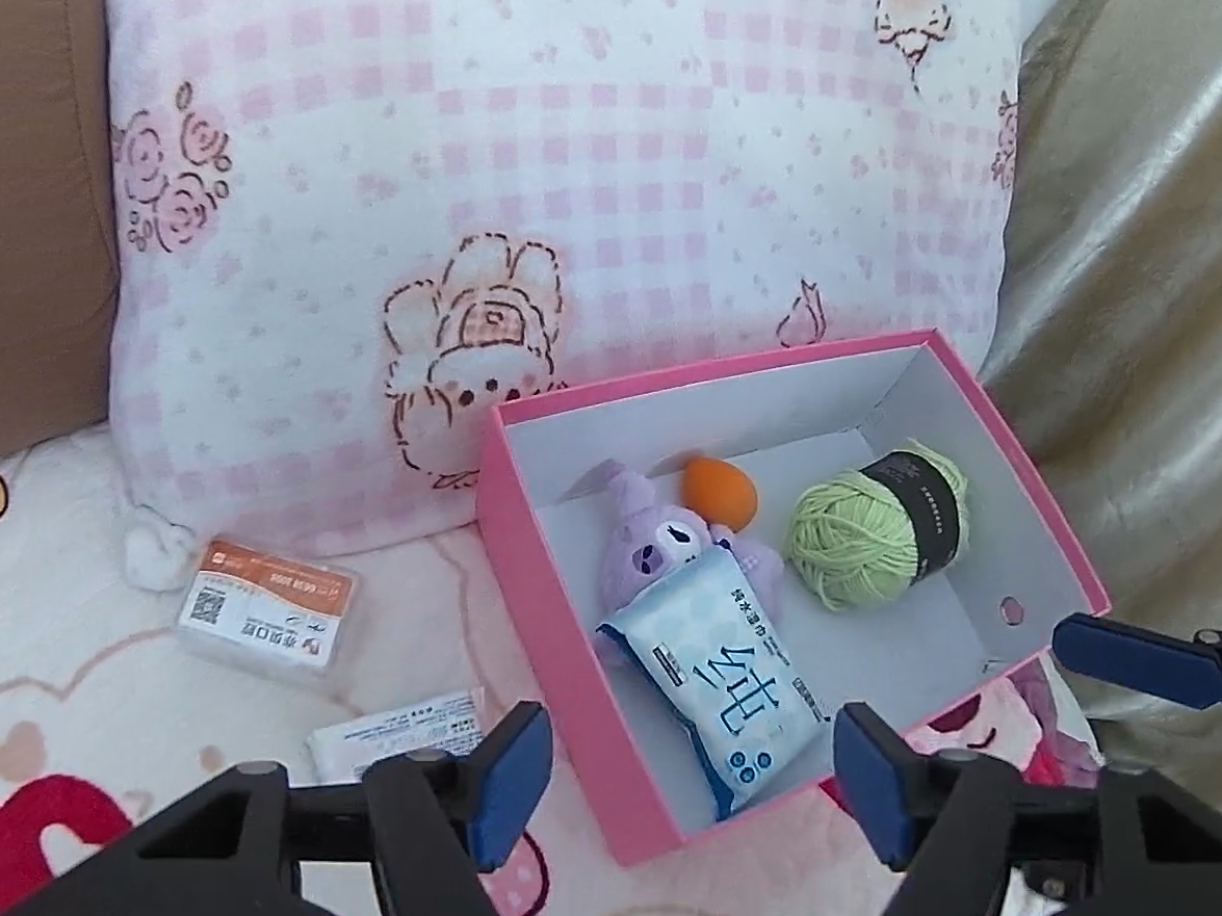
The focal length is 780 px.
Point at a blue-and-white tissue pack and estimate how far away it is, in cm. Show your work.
Location: (731, 698)
Edges: (656, 579), (780, 772)
Size in pixels = √((780 − 656)² + (772 − 579)²) = 229 px
Physical size ≈ 11.5 cm
Distance from the camera = focal length × physical size ÷ size in pixels = 780 × 11.5 ÷ 229 = 39.2 cm
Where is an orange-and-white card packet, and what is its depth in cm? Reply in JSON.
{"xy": [268, 620], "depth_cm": 32.5}
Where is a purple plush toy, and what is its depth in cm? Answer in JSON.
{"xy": [664, 547], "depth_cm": 40.3}
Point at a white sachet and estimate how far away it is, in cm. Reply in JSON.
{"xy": [398, 729], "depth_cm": 33.6}
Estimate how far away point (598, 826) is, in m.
0.36
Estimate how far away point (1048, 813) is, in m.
0.09
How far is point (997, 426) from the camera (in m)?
0.43
